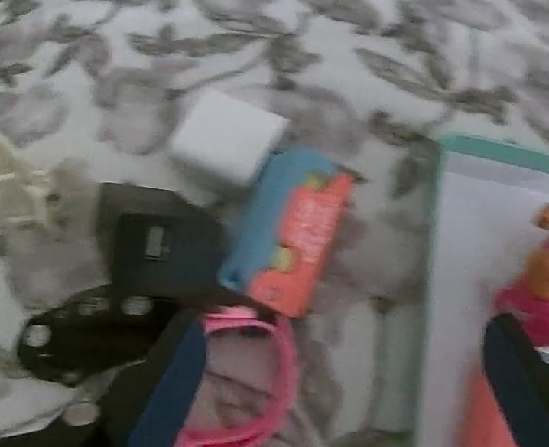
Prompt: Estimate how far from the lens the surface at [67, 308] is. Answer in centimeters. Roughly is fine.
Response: 17 cm

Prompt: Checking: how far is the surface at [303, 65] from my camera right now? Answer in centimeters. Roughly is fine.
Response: 26 cm

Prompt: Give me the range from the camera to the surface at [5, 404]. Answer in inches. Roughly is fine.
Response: 7 in

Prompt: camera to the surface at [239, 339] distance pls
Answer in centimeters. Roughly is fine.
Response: 20 cm

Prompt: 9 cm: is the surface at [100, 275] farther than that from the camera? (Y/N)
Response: Y

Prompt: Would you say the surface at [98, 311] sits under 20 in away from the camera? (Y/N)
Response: Y

